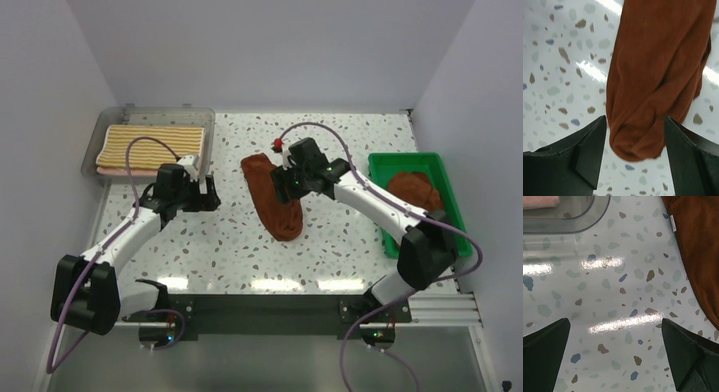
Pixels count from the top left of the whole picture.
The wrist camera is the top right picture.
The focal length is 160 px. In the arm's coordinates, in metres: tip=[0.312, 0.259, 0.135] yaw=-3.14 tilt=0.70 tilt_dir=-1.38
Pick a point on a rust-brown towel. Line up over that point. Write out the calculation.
Rust-brown towel: at (661, 61)
Where the gripper would land: (644, 101)
Gap right in the picture ≈ 0.023 m
Gap up in the picture ≈ 0.056 m
Picture right, in the arm's axes = (cos(yaw), sin(yaw)) = (cos(-3.14), sin(-3.14)) = (-1.000, -0.002)
Picture up, in the arm's axes = (-sin(yaw), cos(yaw)) = (0.002, -1.000)
Move = gap right * picture right + gap up * picture up = 0.023 * (-1.000, -0.002) + 0.056 * (0.002, -1.000) = (-0.023, -0.056) m
Goal = tip + move = (0.312, 0.259) + (-0.023, -0.056) = (0.289, 0.203) m
Distance to move = sqrt((-0.023)^2 + (-0.056)^2) = 0.061 m
Lined up before the move (within 0.02 m)? 0.061 >= 0.02, so no
